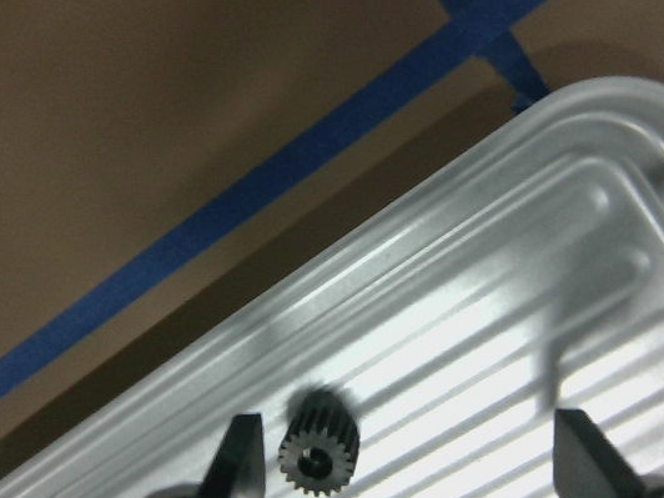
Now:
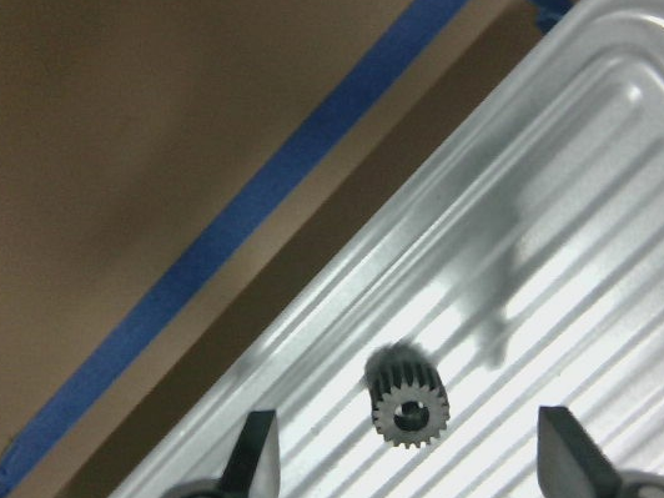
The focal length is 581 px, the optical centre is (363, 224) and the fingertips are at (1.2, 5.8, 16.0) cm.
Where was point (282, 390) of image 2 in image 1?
[207, 403]
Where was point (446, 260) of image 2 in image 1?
[397, 310]
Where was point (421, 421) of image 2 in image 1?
[323, 470]
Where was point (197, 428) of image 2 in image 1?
[111, 427]
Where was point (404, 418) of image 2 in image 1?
[311, 464]
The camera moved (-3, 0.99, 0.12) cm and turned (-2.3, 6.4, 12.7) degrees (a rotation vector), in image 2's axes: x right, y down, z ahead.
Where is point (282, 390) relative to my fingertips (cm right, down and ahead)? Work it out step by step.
In image 1: (207, 403)
Lens distortion: small
With the camera's turn undone = (207, 403) rotated by (2.3, -6.4, -12.7) degrees = (180, 421)
Disparity in x = 180 - 282 = -102 px
Pixels from centre = 180 - 363 = -183 px
Depth = (focal length · move right - pixels from centre · move ahead) / disparity = (581 · (-3) - (-183) · 0.12) / (-102) = (-1743 - (-21.96)) / (-102) = -1721.04 / (-102) = 16.9 cm
Right of the camera = (x - centre x) · depth / focal length = (282 - 363) · 16.9 / 581 = -2.4 cm
Down from the camera = (y - centre y) · depth / focal length = (390 - 224) · 16.9 / 581 = 4.8 cm
Offset = (right, down, depth) - fingertips = (-2.4, 4.8, 16.9) - (1.2, 5.8, 16.0) = (-3.6, -1.0, 0.9) cm
Would the fingertips close on that exact spot? maybe
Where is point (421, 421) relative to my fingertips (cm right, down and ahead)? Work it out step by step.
In image 1: (323, 470)
Lens distortion: small
With the camera's turn undone = (323, 470) rotated by (2.3, -6.4, -12.7) degrees = (311, 455)
Disparity in x = 311 - 421 = -110 px
Pixels from centre = 311 - 363 = -52 px
Depth = (focal length · move right - pixels from centre · move ahead) / disparity = (581 · (-3) - (-52) · 0.12) / (-110) = (-1743 - (-6.24)) / (-110) = -1736.76 / (-110) = 15.8 cm
Right of the camera = (x - centre x) · depth / focal length = (421 - 363) · 15.8 / 581 = 1.6 cm
Down from the camera = (y - centre y) · depth / focal length = (421 - 224) · 15.8 / 581 = 5.4 cm
Offset = (right, down, depth) - fingertips = (1.6, 5.4, 15.8) - (1.2, 5.8, 16.0) = (0.4, -0.4, -0.2) cm
Would the fingertips close on that exact spot? yes
